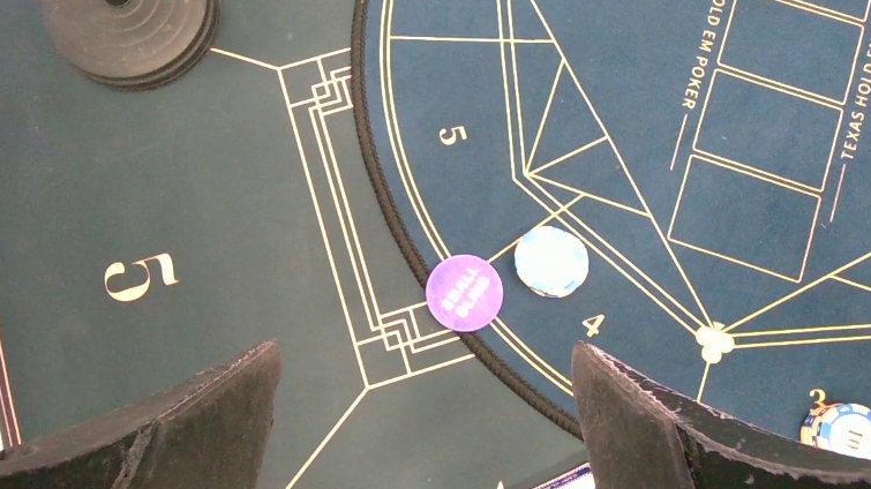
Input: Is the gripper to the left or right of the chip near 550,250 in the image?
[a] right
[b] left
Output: [b]
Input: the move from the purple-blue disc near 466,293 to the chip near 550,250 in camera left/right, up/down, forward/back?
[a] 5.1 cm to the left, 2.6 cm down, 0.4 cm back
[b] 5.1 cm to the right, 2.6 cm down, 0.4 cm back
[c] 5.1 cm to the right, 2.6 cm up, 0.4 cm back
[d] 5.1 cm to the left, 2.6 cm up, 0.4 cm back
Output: [c]
